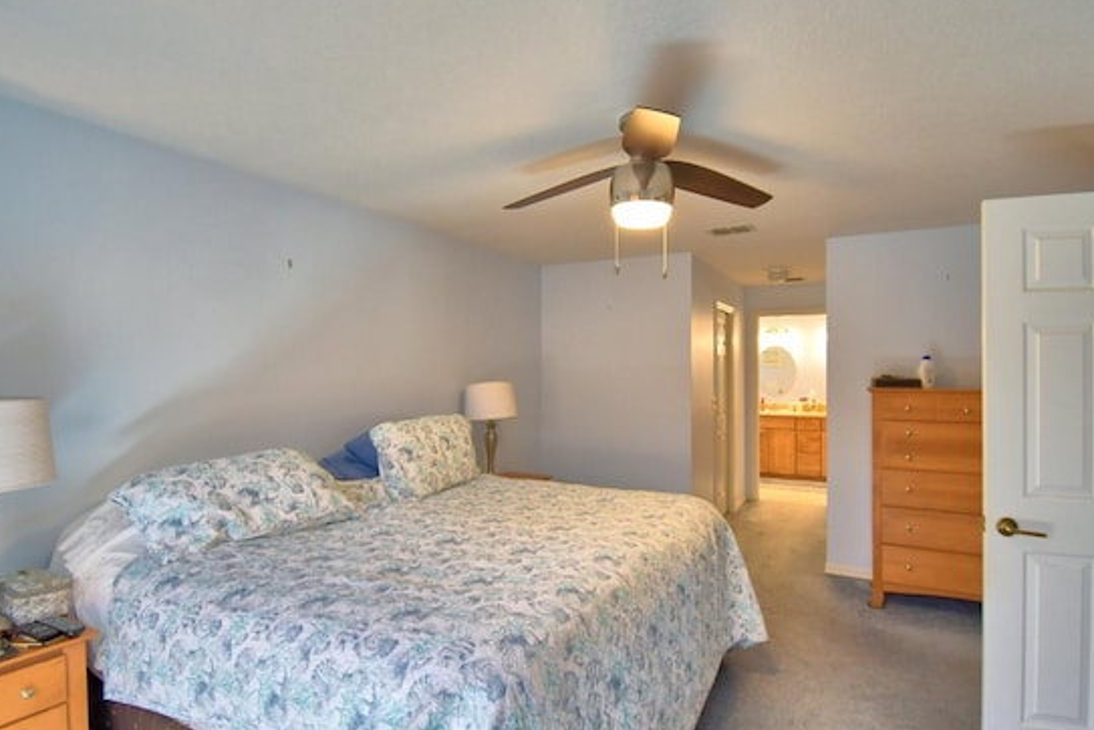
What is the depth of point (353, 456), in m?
3.037
